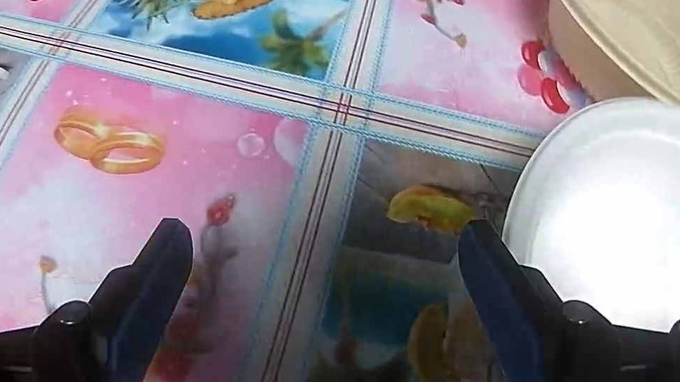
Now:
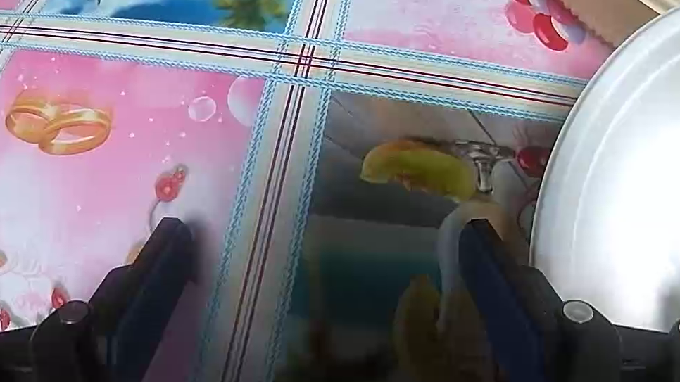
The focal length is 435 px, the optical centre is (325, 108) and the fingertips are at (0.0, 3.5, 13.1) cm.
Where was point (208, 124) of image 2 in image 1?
[256, 160]
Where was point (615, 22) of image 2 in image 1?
[611, 92]
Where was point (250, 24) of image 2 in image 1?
[294, 68]
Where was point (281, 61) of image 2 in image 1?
[322, 107]
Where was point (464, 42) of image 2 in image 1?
[480, 101]
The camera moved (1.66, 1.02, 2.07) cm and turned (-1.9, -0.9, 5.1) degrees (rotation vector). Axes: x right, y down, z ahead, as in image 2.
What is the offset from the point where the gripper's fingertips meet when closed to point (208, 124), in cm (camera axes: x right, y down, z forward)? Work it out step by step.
Match in image 1: (256, 160)
Lens distortion: small
Corrected for the turn = (256, 160) rotated by (1.9, 0.9, -5.1) degrees = (267, 151)
Disparity in x = 267 - 208 = 59 px
Pixels from centre = 267 - 325 = -58 px
Depth = (focal length * move right - pixels from centre * move ahead) / disparity = (435 * 1.66 - (-58) * 2.07) / 59 = (722.1 - (-120.06)) / 59 = 842.16 / 59 = 14.3 cm
Right of the camera = (x - centre x) * depth / focal length = (208 - 325) * 14.3 / 435 = -3.8 cm
Down from the camera = (y - centre y) * depth / focal length = (124 - 108) * 14.3 / 435 = 0.5 cm
From the fingertips = (right, down, depth) - fingertips = (-3.8, 0.5, 14.3) - (0.0, 3.5, 13.1) = (-3.8, -3.0, 1.2) cm
Is that point where the fingertips would close? no
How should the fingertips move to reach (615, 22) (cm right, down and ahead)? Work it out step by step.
Match in image 1: (611, 92)
Lens distortion: too large to triangulate
Depth ~ 14.0 cm
Right of the camera ~ 11.3 cm
Down from the camera ~ -3.4 cm
From the fingertips = (right, down, depth) - fingertips = (11.3, -3.4, 14.0) - (0.0, 3.5, 13.1) = (11.3, -6.9, 0.9) cm
Is that point where the fingertips would close? no
